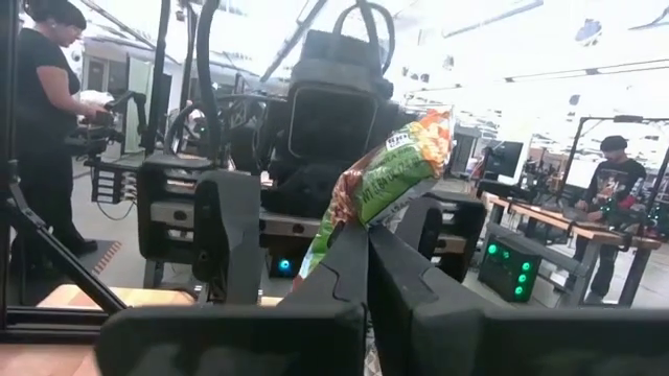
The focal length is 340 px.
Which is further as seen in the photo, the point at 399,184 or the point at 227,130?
the point at 227,130

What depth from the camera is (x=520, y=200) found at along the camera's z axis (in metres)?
3.57

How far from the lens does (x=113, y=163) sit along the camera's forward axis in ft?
5.55

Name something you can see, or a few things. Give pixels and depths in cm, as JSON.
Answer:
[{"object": "green-and-blue granola bar", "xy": [395, 166], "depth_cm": 9.9}]

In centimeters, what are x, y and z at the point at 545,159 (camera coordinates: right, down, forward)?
(229.0, -29.0, 364.2)

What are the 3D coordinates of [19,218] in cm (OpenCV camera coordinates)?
(-47.1, 4.9, 49.9)

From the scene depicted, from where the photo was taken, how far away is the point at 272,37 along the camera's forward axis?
4117 millimetres

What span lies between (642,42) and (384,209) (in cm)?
537.6

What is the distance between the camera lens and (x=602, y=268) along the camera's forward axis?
314.5cm

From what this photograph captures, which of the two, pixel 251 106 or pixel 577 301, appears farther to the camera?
pixel 577 301

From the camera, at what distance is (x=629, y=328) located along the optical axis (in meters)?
0.03

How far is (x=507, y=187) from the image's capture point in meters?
3.64

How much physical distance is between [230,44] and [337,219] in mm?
4434

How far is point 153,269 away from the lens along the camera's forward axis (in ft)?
5.49

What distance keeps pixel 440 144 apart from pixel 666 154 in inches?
169.42

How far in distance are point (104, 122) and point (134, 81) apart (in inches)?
104.92

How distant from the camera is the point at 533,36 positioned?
14.715 feet

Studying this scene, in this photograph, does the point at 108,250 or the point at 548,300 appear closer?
the point at 108,250
